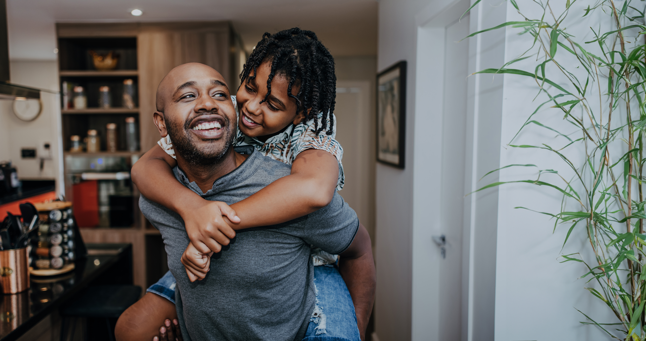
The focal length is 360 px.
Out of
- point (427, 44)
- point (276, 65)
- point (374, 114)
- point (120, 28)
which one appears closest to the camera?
point (276, 65)

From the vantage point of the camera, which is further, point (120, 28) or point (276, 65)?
point (120, 28)

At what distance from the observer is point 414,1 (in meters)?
1.93

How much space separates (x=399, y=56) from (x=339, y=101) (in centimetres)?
289

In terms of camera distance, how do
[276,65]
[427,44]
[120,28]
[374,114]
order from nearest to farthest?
[276,65] < [427,44] < [120,28] < [374,114]

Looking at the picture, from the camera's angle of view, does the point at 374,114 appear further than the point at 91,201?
Yes

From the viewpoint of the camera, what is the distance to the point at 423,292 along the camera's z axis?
77.9 inches

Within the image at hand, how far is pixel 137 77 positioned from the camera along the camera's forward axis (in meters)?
3.23

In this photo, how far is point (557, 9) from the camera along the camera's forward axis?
1098mm

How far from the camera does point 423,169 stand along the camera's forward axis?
1.92 metres

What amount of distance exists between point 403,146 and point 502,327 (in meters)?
1.13

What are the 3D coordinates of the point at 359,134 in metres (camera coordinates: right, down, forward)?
(0.52, -0.51, 5.08)

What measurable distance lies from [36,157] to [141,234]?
3.43 metres

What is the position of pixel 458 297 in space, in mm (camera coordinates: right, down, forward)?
(650, 606, 1725)

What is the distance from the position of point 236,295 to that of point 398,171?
5.30ft

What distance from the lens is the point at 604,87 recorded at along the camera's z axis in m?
1.13

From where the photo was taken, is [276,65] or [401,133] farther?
[401,133]

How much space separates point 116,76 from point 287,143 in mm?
2966

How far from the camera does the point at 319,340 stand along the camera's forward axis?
0.88 m

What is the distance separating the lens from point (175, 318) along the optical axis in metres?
1.07

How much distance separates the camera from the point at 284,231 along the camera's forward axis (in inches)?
32.2

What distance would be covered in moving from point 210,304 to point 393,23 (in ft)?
6.83

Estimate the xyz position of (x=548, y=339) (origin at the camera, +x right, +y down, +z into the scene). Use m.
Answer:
(0.77, 0.58, 1.23)
